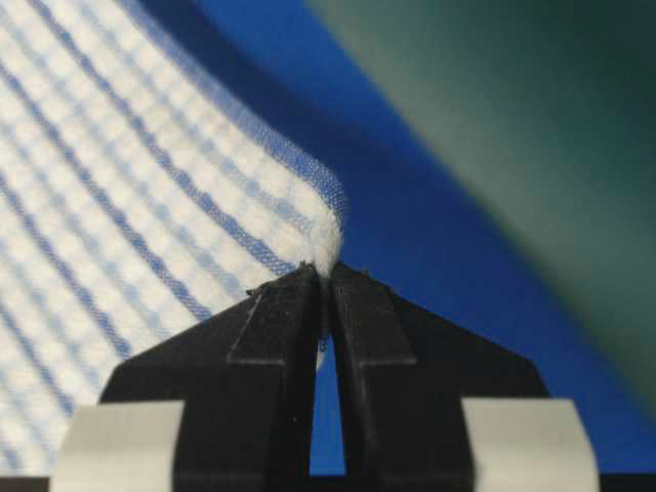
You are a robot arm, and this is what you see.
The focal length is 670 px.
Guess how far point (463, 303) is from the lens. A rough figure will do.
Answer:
23 cm
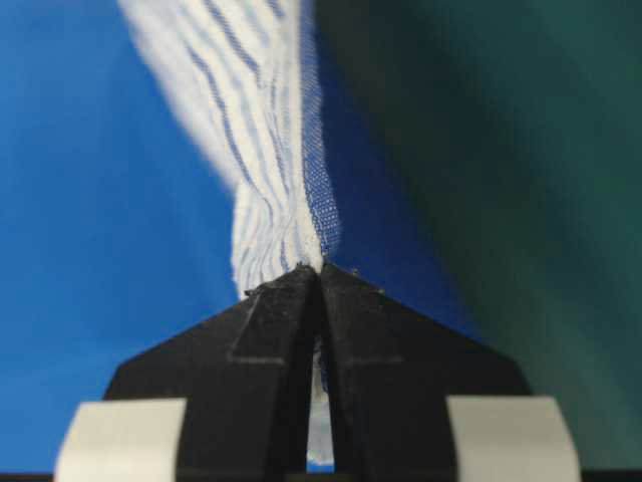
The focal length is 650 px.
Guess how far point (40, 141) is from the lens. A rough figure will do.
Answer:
27 cm
